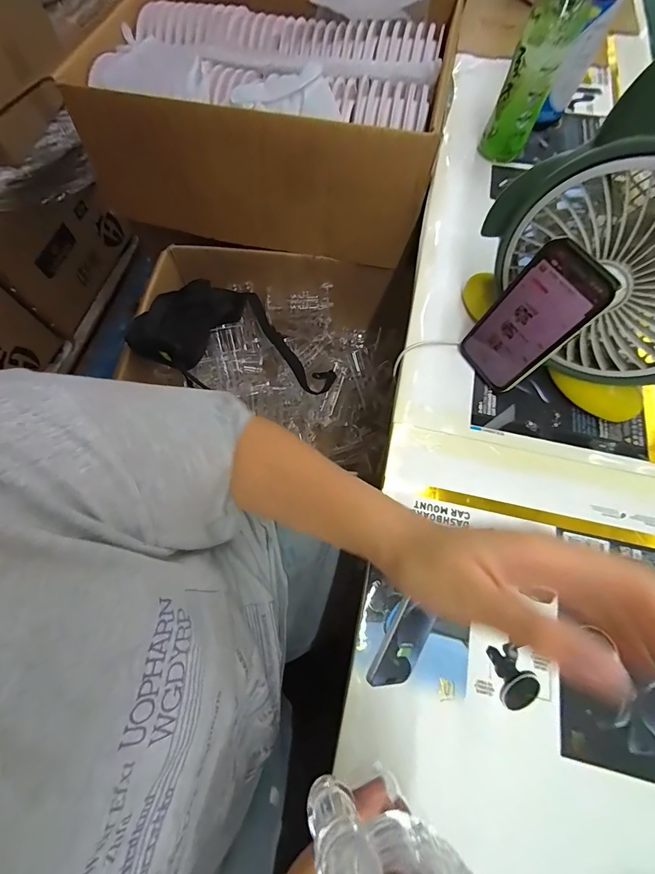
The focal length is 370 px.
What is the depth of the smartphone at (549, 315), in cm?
36.3
